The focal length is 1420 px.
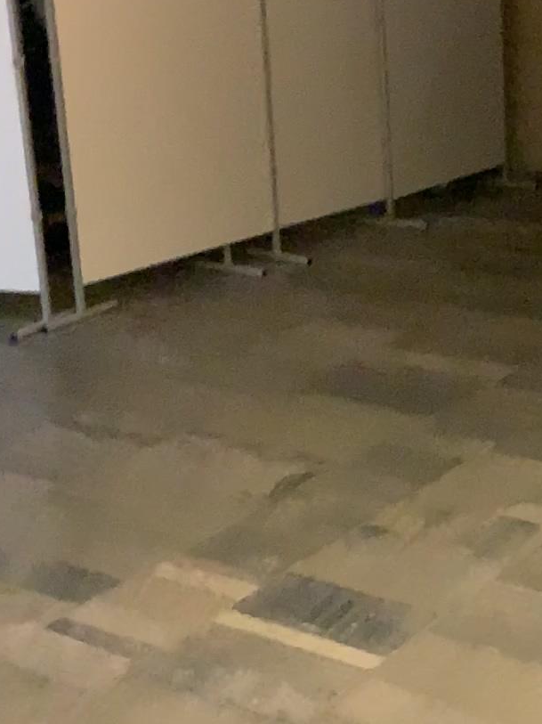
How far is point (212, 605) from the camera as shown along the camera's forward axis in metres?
3.25

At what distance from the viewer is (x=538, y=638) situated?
2990 mm

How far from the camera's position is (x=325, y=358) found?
4.92m

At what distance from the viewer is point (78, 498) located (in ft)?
12.8

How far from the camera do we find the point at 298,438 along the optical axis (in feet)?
13.8

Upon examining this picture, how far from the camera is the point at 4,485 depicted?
4011 mm

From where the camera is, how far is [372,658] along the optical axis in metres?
2.97
